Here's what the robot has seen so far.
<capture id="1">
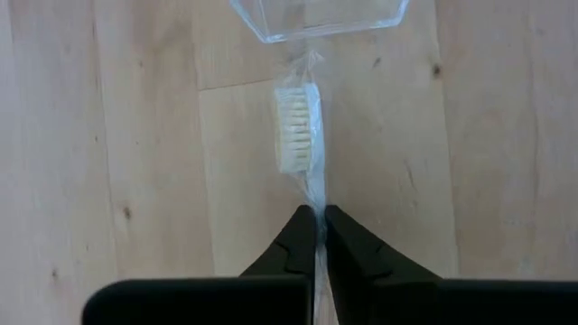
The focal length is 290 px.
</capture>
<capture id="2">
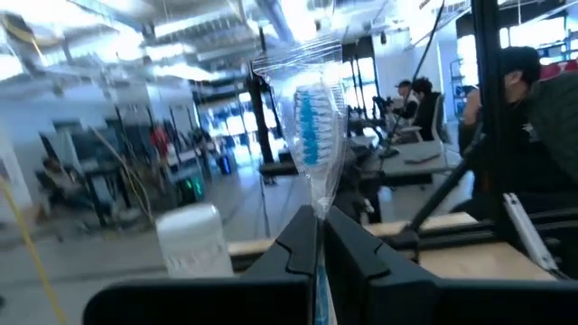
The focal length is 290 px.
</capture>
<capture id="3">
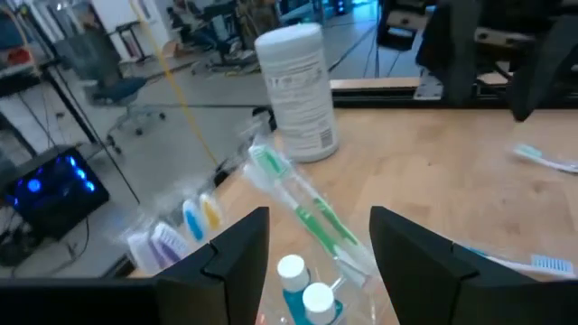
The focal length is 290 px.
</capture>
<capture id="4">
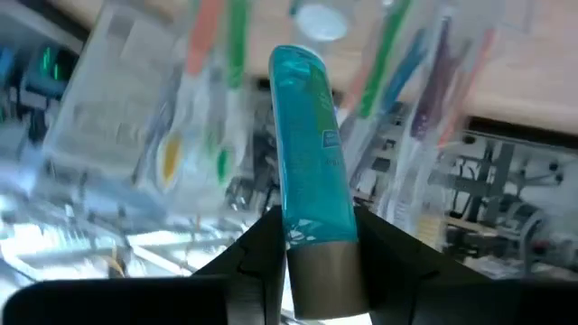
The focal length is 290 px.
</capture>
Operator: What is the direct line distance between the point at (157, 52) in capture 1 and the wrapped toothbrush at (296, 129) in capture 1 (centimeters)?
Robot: 5.9
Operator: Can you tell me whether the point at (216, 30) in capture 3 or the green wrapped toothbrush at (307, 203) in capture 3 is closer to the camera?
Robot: green wrapped toothbrush at (307, 203) in capture 3
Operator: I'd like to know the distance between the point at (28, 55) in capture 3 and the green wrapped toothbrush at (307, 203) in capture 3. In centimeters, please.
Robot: 313.6
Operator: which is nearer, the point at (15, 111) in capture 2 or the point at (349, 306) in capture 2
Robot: point at (349, 306) in capture 2
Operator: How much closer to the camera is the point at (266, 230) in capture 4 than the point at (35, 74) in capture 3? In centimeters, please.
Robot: 230.3
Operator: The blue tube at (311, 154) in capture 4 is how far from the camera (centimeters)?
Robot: 8.7
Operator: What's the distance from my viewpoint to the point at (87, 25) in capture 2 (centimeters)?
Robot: 389.1
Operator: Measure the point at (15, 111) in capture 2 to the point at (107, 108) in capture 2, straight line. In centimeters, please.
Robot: 108.3
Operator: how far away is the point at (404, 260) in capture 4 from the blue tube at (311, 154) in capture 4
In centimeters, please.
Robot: 3.8
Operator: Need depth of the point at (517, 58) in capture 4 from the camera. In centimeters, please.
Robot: 24.6
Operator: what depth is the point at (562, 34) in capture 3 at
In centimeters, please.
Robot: 19.3
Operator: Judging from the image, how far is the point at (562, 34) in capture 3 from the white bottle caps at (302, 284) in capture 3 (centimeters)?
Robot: 25.3
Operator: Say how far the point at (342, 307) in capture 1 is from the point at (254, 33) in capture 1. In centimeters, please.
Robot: 9.0
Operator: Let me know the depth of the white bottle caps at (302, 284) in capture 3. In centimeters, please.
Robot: 23.4
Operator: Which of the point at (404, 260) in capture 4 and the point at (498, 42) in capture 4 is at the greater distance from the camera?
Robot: point at (498, 42) in capture 4
